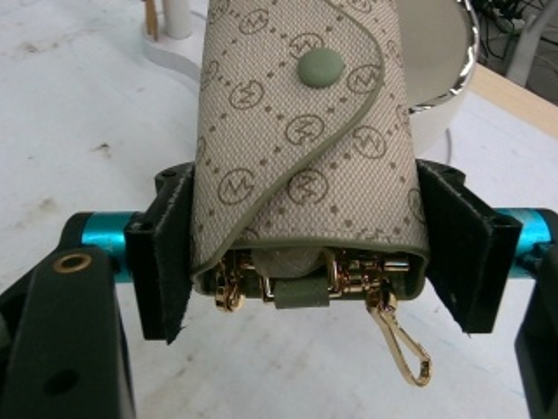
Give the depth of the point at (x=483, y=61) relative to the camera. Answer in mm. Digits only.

1458

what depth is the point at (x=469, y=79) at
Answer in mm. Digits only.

173

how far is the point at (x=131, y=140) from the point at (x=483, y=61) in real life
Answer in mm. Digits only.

1588

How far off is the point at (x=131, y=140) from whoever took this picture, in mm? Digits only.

249

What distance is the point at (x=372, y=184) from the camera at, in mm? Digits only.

75

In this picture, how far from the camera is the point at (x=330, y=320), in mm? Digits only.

200

